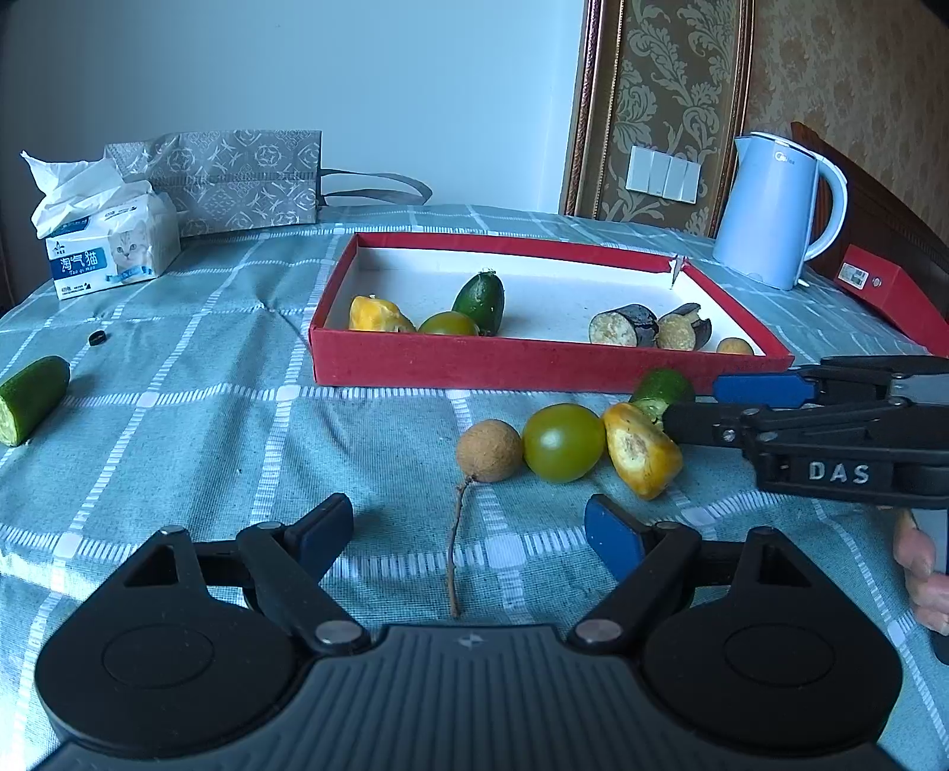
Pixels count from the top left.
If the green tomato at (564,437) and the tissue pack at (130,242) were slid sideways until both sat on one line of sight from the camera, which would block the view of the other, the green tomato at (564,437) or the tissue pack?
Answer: The green tomato
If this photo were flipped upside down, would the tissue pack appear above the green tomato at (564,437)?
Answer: No
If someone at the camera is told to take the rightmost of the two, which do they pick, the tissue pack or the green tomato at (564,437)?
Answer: The green tomato
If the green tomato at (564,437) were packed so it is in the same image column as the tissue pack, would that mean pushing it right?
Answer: No
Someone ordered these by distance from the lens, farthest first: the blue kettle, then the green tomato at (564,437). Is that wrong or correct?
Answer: Correct
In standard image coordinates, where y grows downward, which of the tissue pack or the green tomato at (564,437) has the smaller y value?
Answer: The tissue pack
